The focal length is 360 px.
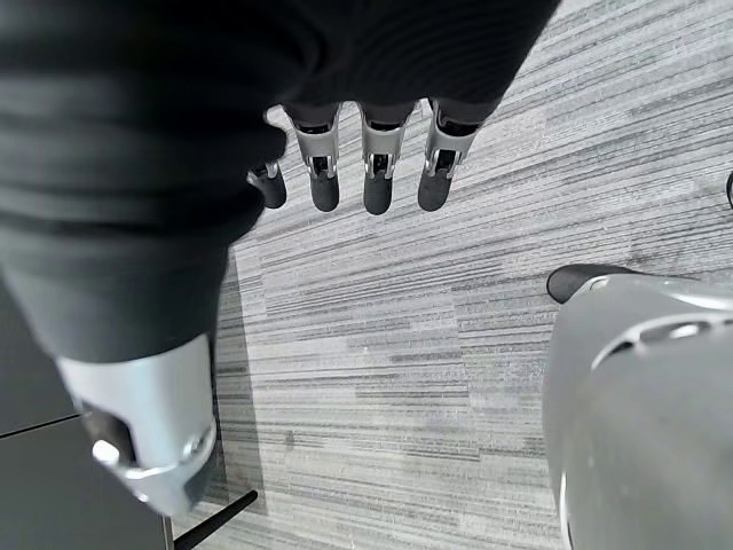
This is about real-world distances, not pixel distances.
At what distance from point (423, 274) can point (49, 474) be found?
672 mm

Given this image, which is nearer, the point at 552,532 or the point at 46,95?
the point at 46,95

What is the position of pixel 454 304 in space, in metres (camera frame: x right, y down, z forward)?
(0.177, 0.020, 0.610)

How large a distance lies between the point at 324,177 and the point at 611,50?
1.837 feet

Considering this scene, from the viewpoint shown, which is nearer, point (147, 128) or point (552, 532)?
point (147, 128)

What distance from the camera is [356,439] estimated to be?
0.733m

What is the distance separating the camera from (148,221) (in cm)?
6.1

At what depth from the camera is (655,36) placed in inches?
18.36

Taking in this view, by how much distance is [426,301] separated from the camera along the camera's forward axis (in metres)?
0.636

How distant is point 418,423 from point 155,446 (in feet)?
2.107

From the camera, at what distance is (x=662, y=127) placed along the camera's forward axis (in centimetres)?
46.6

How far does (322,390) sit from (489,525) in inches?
14.96

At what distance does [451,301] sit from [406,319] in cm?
9.0

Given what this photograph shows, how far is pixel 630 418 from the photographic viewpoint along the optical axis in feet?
0.687

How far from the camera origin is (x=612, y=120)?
49.3 cm

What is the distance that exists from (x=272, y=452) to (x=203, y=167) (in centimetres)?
91.2

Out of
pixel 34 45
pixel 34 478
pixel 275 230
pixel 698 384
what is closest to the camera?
pixel 34 45

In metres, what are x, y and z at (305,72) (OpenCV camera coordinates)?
(-0.009, -0.043, 0.071)

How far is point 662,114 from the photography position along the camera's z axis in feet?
1.526

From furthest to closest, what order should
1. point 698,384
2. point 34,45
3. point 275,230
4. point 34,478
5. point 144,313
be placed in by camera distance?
point 275,230
point 34,478
point 698,384
point 144,313
point 34,45

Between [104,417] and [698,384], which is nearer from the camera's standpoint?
[104,417]

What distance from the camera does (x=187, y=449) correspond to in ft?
0.258

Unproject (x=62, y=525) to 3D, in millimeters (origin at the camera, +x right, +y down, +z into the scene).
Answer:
(-444, 361, 558)
